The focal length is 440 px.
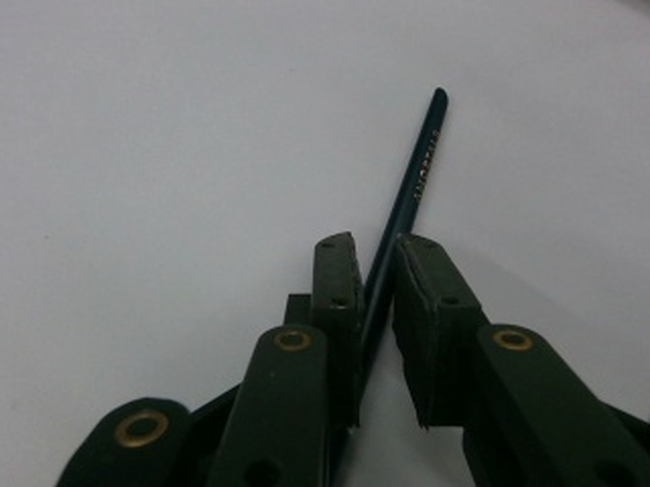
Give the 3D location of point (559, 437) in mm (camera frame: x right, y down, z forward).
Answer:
(27, 22, 49)

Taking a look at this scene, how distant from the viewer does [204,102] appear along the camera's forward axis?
0.443ft

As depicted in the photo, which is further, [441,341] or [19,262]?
[19,262]

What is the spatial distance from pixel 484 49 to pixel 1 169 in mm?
150

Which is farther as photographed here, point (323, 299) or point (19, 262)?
point (19, 262)

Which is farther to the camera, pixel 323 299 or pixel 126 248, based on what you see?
pixel 126 248

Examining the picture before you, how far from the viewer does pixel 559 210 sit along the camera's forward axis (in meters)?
0.116

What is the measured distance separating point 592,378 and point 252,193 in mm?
96

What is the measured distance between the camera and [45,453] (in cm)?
10.2

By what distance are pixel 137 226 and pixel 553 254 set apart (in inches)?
4.36

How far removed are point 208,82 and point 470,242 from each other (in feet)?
0.303

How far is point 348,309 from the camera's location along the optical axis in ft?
0.234

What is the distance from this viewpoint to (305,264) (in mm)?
115

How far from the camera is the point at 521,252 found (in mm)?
113

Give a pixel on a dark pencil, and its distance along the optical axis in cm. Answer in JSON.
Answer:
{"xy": [411, 191], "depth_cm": 11.9}

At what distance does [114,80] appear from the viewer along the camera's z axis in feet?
0.459

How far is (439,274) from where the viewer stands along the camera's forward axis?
0.078 meters

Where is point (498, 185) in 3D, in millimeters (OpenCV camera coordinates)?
(48, -16, 120)
